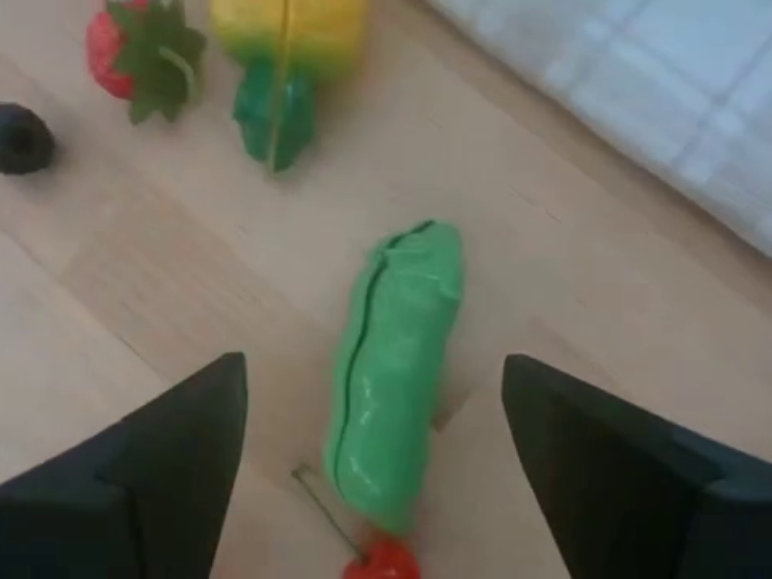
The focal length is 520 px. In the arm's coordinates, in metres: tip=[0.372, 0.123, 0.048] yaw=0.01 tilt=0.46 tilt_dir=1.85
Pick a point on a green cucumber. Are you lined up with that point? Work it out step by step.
Green cucumber: at (391, 386)
Spot straight below the gripper: (392, 362)
Gap right in the picture ≈ 0.000 m
Gap up in the picture ≈ -0.007 m
Picture right, in the arm's axes = (cos(yaw), sin(yaw)) = (cos(0.01), sin(0.01)) = (1.000, 0.010)
Picture up, in the arm's axes = (-sin(yaw), cos(yaw)) = (-0.010, 1.000)
Move = gap right × picture right + gap up × picture up = 0.000 × (1.000, 0.010) + (-0.007) × (-0.010, 1.000) = (0.000, -0.007) m
Target = tip + move = (0.372, 0.123) + (0.000, -0.007) = (0.372, 0.116) m
Distance to move = √(0.000² + (-0.007)²) = 0.007 m
Lined up (within 0.02 m)? 0.007 < 0.02, so yes
